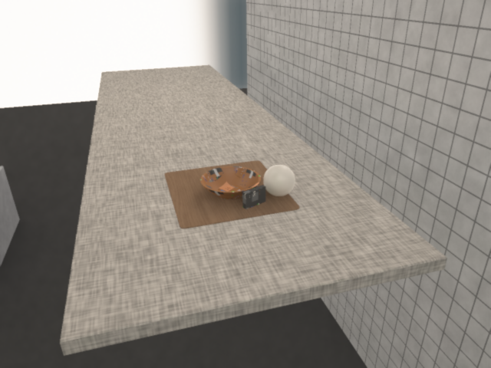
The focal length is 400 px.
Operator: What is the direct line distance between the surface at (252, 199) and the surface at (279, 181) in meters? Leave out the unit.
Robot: 0.066
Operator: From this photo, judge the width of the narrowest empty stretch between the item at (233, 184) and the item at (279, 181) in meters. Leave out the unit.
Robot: 0.005
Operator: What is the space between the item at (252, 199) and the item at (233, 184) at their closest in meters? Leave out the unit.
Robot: 0.005
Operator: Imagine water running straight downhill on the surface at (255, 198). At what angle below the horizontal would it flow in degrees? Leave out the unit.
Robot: 90
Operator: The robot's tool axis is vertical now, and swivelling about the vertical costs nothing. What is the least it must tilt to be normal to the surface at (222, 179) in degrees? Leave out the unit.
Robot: 42
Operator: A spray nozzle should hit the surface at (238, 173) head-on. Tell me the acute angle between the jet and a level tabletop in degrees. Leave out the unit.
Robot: 41
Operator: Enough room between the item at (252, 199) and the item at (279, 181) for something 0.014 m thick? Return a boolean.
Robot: False
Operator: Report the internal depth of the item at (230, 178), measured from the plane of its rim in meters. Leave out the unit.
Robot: 0.031
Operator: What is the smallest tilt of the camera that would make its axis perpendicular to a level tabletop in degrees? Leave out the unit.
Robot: 64
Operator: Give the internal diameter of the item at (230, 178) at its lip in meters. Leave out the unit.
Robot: 0.119
